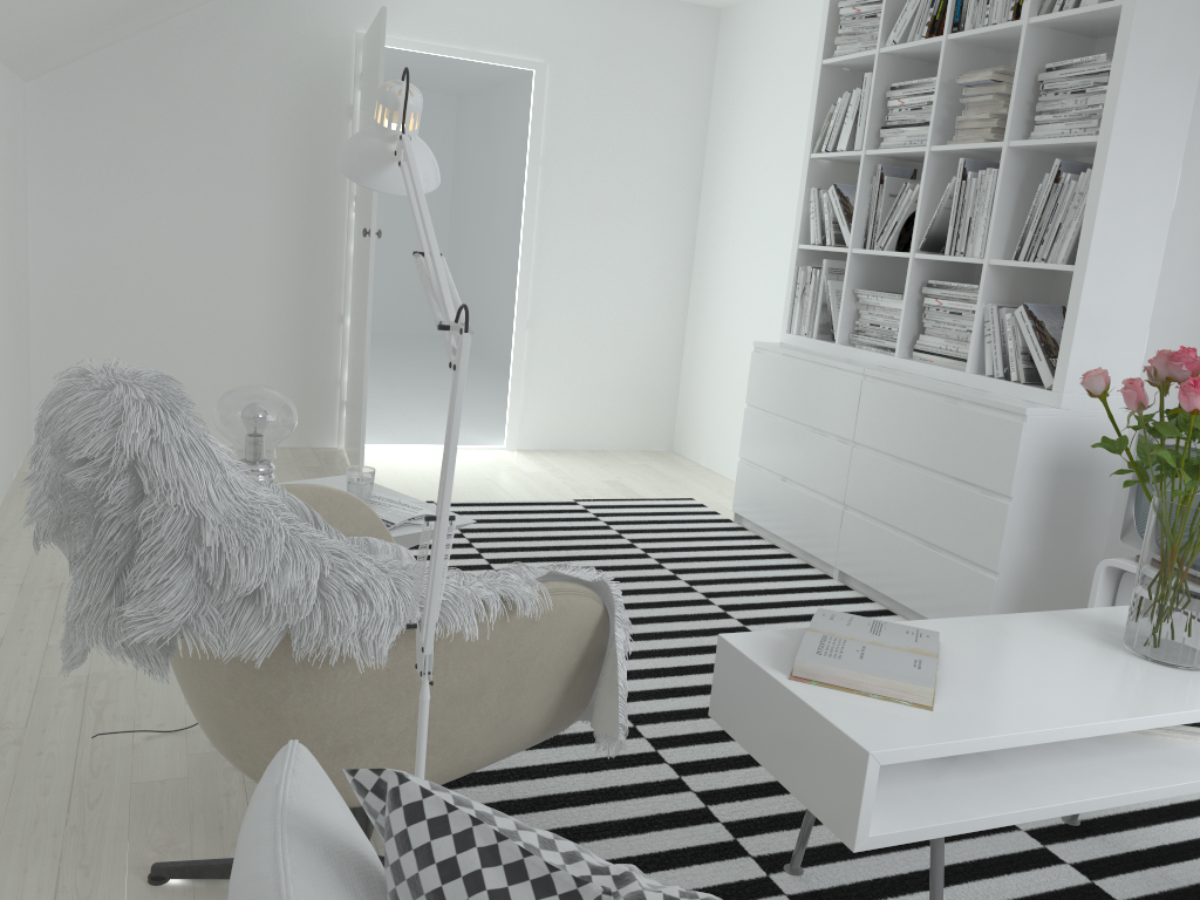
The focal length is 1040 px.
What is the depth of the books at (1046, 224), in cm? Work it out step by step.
Opposite edges: (1065, 177), (1036, 261)
True span ≈ 28.5 cm
Apparent span = √((1065 - 1036)² + (261 - 177)²) = 89 px
Depth = focal length × true span / apparent span = 1040 × 28.5 / 89 = 333.0 cm
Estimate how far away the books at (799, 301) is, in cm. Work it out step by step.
Opposite edges: (804, 267), (795, 334)
True span ≈ 29.4 cm
Apparent span = √((804 - 795)² + (334 - 267)²) = 68 px
Depth = focal length × true span / apparent span = 1040 × 29.4 / 68 = 449.6 cm
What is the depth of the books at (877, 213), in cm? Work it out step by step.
Opposite edges: (883, 176), (872, 249)
True span ≈ 29.1 cm
Apparent span = √((883 - 872)² + (249 - 176)²) = 74 px
Depth = focal length × true span / apparent span = 1040 × 29.1 / 74 = 409.0 cm
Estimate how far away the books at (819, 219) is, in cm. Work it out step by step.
Opposite edges: (818, 188), (818, 245)
True span ≈ 24.4 cm
Apparent span = 245 - 188 = 57 px
Depth = focal length × true span / apparent span = 1040 × 24.4 / 57 = 445.2 cm
